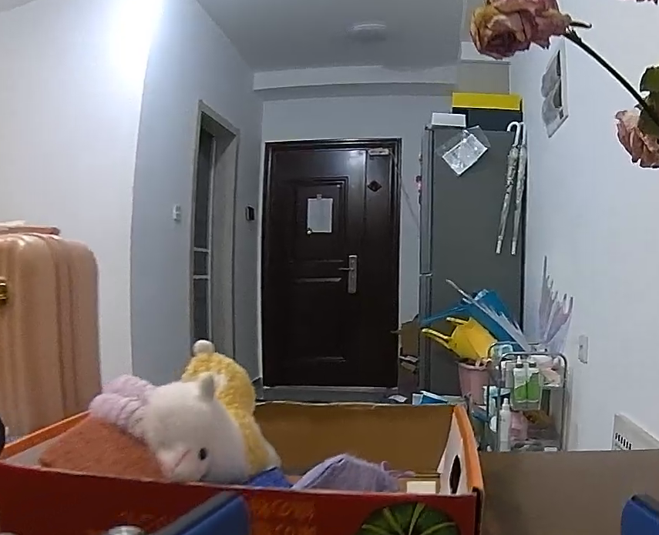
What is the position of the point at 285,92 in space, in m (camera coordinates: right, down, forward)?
(-0.421, -1.530, 4.868)

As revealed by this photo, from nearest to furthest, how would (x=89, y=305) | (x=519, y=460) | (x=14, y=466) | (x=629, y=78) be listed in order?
(x=14, y=466)
(x=519, y=460)
(x=89, y=305)
(x=629, y=78)

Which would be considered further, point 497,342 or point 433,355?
point 433,355

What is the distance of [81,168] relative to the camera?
2851 mm

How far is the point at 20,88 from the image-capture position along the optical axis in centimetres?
295.0

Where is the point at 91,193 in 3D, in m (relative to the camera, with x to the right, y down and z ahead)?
(-1.260, -0.421, 2.835)

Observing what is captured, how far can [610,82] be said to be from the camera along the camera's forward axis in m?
1.478

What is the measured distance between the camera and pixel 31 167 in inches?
114.14

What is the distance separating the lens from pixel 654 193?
1.171 metres

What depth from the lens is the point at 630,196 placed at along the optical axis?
134.1 centimetres

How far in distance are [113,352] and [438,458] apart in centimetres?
260.1

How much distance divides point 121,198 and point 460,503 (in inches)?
111.31

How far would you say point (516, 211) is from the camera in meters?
2.962

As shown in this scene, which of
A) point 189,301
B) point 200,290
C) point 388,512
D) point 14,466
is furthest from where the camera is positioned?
point 200,290

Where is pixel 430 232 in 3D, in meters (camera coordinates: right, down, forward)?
(0.532, -0.189, 3.039)

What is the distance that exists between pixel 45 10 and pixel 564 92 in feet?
9.737

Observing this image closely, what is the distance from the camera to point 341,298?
15.995ft

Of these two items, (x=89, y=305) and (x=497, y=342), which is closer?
(x=89, y=305)

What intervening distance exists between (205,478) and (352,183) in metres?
4.673

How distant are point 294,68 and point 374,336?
2.390m

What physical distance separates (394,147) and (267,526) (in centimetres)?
475.1

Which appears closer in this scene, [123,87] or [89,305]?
[89,305]

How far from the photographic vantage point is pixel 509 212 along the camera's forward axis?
9.748 feet
